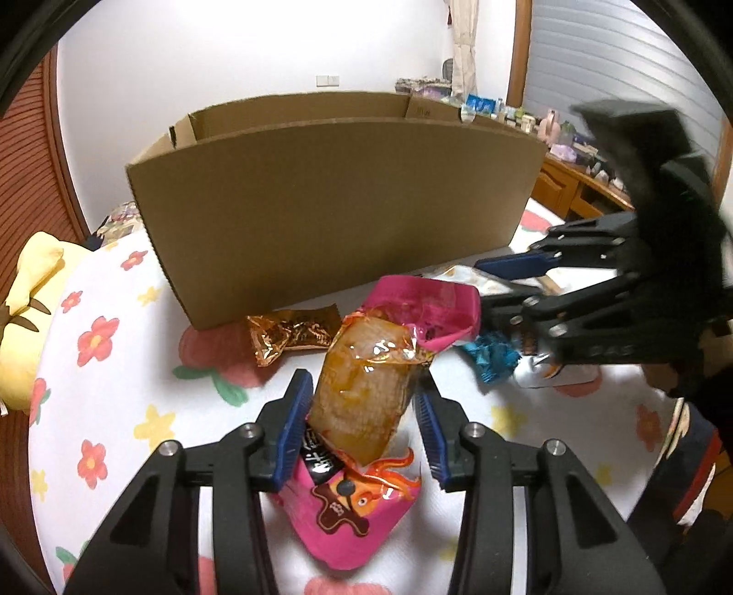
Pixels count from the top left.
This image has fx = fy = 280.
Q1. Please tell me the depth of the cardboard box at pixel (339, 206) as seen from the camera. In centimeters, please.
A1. Looks like 15.2 centimeters.

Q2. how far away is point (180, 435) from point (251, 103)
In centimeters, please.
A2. That's roughly 33.9 centimeters.

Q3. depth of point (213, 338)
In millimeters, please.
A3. Approximately 170 millimeters.

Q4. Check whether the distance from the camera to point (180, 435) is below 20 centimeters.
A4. Yes

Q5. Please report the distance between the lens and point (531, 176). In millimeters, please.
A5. Maybe 202 millimeters.

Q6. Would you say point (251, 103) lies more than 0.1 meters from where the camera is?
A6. Yes

